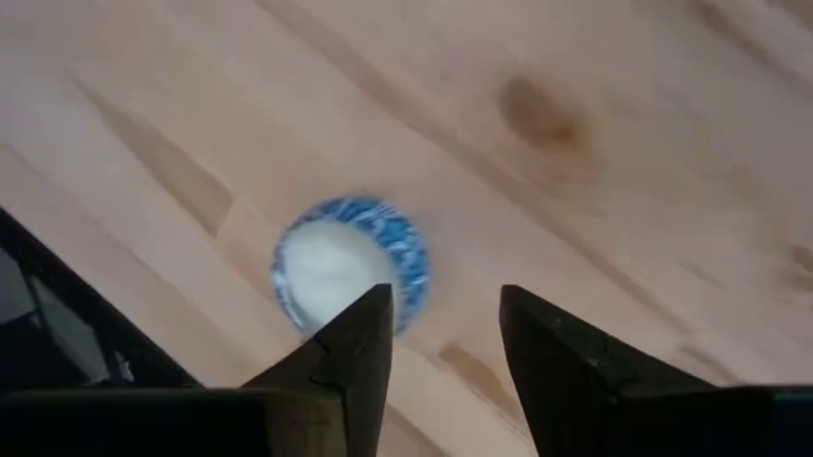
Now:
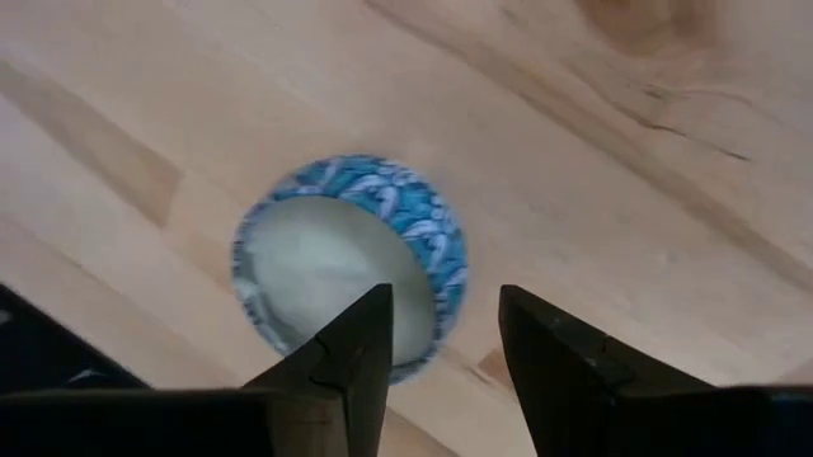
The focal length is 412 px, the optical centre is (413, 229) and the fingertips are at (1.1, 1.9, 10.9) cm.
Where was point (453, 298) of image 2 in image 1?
[417, 293]
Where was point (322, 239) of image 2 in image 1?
[333, 250]
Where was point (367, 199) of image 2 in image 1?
[365, 226]
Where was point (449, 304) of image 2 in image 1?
[413, 295]
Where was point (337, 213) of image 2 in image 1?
[345, 234]
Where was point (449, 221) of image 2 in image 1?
[416, 243]
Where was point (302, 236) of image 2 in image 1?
[321, 247]
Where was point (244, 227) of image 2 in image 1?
[283, 238]
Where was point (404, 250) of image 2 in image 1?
[383, 260]
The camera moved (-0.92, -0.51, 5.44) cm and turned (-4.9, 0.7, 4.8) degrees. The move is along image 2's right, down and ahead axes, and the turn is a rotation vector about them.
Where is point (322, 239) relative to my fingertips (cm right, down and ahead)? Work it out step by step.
Same point in image 1: (333, 250)
Lens distortion: small
With the camera's turn undone = (333, 250) rotated by (4.9, -0.7, -4.8) degrees = (328, 222)
Parallax in y = 222 - 239 = -17 px
Pixels from centre = 222 - 229 = -7 px
Depth = (focal length * move down - pixels from centre * move ahead) / parallax = (412 * (-0.51) - (-7) * 5.44) / (-17) = (-210.12 - (-38.08)) / (-17) = -172.04 / (-17) = 10.1 cm
Right of the camera = (x - centre x) * depth / focal length = (322 - 413) * 10.1 / 412 = -2.2 cm
Down from the camera = (y - centre y) * depth / focal length = (239 - 229) * 10.1 / 412 = 0.2 cm
Offset = (right, down, depth) - fingertips = (-2.2, 0.2, 10.1) - (1.1, 1.9, 10.9) = (-3.3, -1.7, -0.8) cm
Between the fingers? maybe
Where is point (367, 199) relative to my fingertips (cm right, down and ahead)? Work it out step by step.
Same point in image 1: (365, 226)
Lens distortion: small
With the camera's turn undone = (365, 226) rotated by (4.9, -0.7, -4.8) degrees = (358, 195)
Parallax in x = 358 - 367 = -9 px, too small to triangulate
Estimated depth ≈ 9.1 cm
Right of the camera = (x - centre x) * depth / focal length = (367 - 413) * 9.1 / 412 = -1.0 cm
Down from the camera = (y - centre y) * depth / focal length = (199 - 229) * 9.1 / 412 = -0.7 cm
Offset = (right, down, depth) - fingertips = (-1.0, -0.7, 9.1) - (1.1, 1.9, 10.9) = (-2.1, -2.6, -1.8) cm
Between the fingers? no
